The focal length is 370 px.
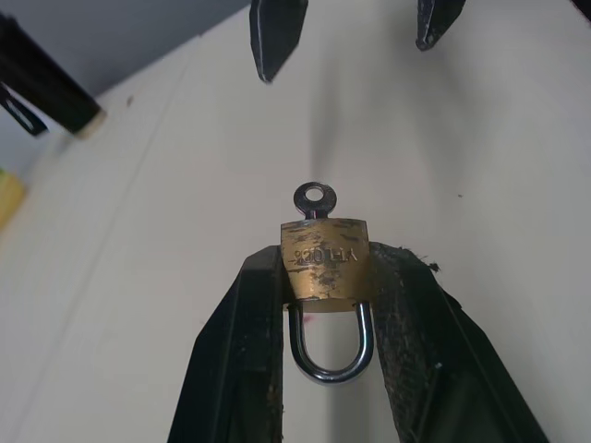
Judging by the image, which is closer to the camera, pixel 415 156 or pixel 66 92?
pixel 415 156

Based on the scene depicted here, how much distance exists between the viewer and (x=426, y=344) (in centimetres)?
6.0

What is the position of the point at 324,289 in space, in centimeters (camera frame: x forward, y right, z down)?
(8.3, 0.7, 1.5)

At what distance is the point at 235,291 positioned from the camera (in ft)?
0.243

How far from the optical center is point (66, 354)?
268mm

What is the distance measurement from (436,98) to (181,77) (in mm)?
400

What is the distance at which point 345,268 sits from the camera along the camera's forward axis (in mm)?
86

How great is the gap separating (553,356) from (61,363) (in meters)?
0.301

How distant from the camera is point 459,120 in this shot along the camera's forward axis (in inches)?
7.92

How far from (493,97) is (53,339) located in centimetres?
35.7

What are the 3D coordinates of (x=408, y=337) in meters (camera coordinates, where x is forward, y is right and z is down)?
(0.066, 0.021, 0.021)

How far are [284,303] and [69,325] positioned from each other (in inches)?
10.89

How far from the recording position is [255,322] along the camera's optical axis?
0.217 ft

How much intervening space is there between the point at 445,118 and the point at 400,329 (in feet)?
0.567

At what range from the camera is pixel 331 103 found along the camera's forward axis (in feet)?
0.898

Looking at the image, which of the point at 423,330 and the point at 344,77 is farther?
the point at 344,77

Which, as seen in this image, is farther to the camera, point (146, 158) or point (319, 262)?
point (146, 158)

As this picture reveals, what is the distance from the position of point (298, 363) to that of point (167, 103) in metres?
0.465

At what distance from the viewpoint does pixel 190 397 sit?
0.057 meters

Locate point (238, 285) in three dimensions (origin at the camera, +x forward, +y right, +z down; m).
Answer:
(0.075, -0.012, 0.013)

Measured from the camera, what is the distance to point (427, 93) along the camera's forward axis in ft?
0.747

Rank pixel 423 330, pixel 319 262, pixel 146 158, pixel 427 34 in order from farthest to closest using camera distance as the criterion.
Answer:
pixel 146 158
pixel 427 34
pixel 319 262
pixel 423 330

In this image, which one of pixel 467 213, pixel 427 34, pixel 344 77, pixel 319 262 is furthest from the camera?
pixel 344 77
